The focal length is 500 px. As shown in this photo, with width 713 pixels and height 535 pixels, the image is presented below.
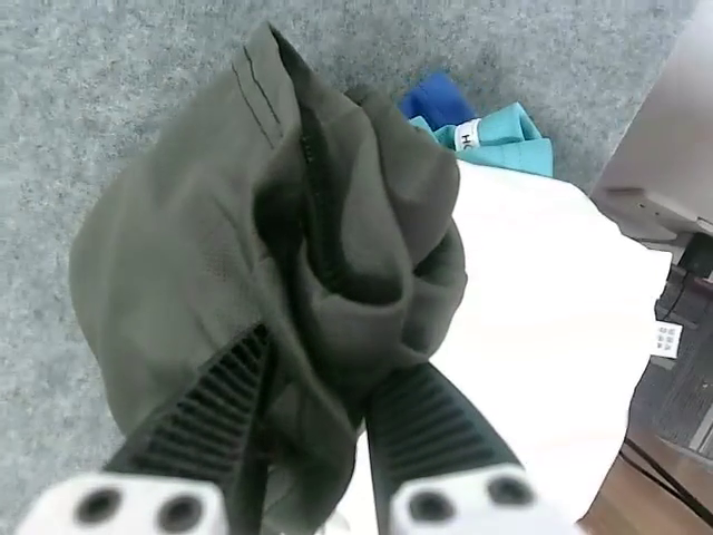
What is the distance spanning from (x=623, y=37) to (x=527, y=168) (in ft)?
0.278

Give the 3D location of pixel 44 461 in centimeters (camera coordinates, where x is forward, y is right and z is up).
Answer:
(26.0, -15.7, -10.3)

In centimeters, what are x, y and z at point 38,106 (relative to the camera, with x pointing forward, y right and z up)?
(23.6, -14.5, 7.2)

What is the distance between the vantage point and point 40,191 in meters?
0.241

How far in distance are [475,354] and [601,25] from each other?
0.549 feet

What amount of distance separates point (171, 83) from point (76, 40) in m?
0.046

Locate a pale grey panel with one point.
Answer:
(667, 133)

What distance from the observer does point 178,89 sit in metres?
0.237

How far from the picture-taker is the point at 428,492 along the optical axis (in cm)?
7.5

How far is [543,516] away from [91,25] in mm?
260

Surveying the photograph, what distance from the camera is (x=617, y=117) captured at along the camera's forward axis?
0.248 meters

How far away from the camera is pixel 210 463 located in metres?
0.086

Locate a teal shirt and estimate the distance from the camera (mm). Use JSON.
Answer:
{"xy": [500, 139], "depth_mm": 224}

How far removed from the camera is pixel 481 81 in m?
0.242

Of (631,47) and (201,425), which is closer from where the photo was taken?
(201,425)

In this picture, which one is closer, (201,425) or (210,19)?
(201,425)

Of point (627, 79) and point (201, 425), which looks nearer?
point (201, 425)

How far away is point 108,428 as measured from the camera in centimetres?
25.8

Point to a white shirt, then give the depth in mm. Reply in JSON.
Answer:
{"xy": [536, 302], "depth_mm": 225}

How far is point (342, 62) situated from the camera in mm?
238
